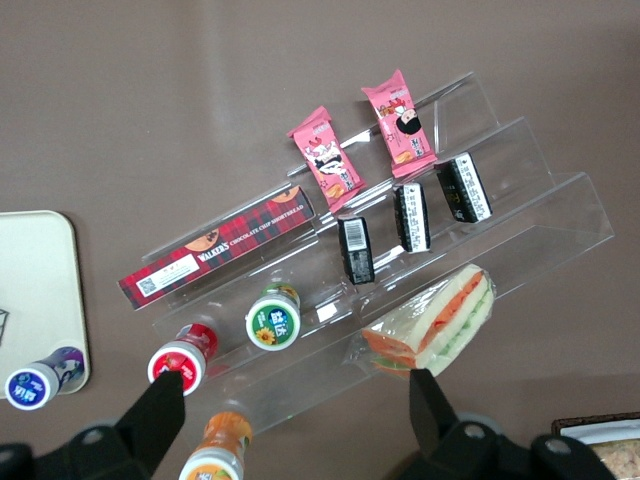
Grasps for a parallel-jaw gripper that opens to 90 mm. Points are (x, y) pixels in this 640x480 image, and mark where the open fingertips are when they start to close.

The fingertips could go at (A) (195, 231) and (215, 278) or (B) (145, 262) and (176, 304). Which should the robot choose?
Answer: A

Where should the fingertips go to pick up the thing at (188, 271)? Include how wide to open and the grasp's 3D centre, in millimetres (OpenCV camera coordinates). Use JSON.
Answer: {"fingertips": [[210, 223], [234, 268]], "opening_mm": 62, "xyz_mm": [-125, 7, 472]}

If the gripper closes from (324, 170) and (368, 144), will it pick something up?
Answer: No

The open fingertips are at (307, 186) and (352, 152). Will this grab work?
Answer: No

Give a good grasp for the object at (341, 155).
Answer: [[297, 158], [339, 136]]

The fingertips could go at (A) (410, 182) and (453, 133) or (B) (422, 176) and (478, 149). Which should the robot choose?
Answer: B

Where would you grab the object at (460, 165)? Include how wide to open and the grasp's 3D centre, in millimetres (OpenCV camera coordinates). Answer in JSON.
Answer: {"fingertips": [[450, 151], [473, 225]], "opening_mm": 90, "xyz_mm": [158, -60, 441]}

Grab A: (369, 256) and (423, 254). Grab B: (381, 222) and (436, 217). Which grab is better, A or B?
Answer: B

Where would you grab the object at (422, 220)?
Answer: [[387, 220], [430, 213]]

